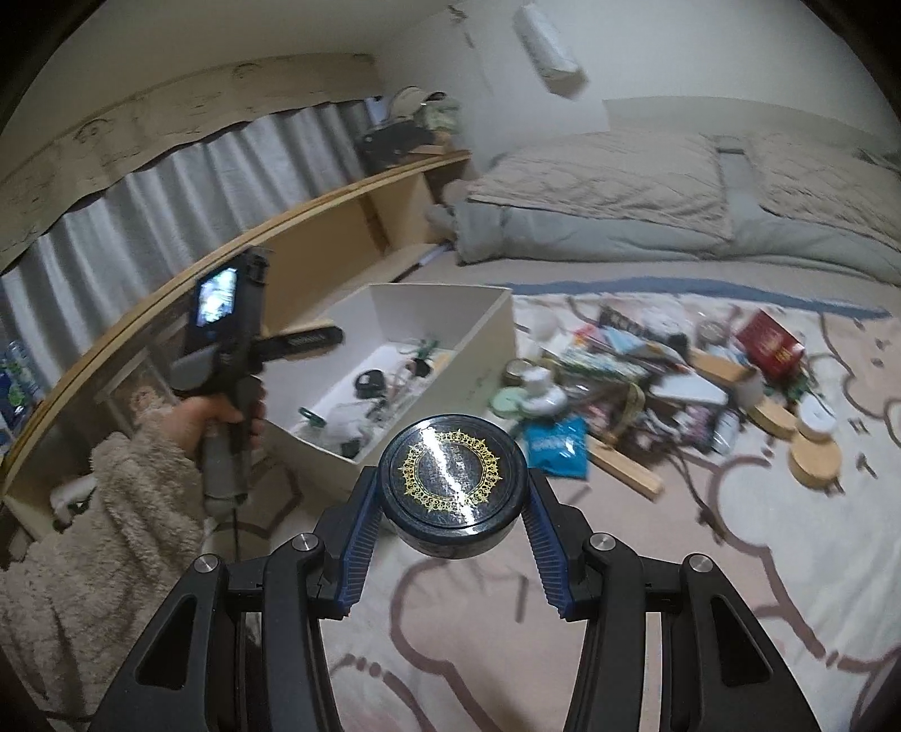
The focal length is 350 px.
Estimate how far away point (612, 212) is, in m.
0.692
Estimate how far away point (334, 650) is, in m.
0.216
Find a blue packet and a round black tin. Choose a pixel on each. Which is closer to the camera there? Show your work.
Blue packet: at (555, 448), depth ~ 31.9 cm
Round black tin: at (451, 476), depth ~ 10.5 cm
Depths: 10.5 < 31.9
Closer to the camera: round black tin
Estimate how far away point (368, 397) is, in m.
0.498
